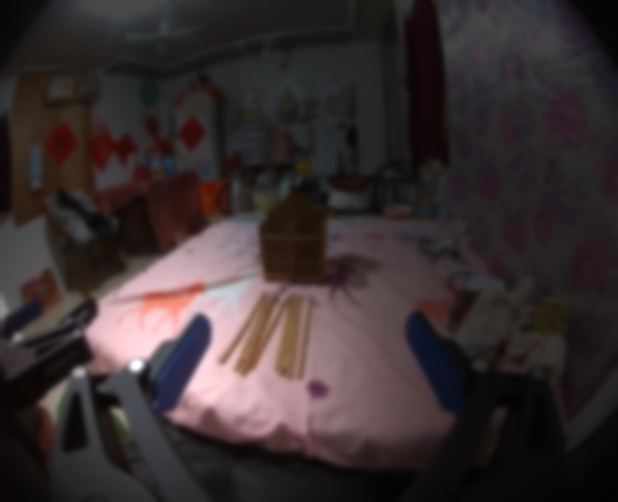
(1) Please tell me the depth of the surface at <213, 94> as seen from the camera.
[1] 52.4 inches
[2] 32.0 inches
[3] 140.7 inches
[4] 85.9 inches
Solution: 4
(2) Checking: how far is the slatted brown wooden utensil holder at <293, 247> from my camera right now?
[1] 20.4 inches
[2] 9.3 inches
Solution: 1
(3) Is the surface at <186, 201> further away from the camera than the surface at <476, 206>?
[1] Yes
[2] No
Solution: 1
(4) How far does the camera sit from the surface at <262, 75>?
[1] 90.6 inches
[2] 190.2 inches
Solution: 1
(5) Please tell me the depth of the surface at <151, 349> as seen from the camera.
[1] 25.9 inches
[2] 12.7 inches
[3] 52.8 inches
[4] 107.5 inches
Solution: 2
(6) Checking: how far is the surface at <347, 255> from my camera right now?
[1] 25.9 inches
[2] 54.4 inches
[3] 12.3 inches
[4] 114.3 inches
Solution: 1
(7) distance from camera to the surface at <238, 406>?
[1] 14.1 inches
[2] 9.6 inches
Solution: 2
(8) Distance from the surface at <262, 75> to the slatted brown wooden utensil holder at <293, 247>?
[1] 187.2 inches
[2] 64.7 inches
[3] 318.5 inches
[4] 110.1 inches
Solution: 4
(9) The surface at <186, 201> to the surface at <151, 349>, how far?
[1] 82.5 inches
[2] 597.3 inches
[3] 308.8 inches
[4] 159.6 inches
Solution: 1
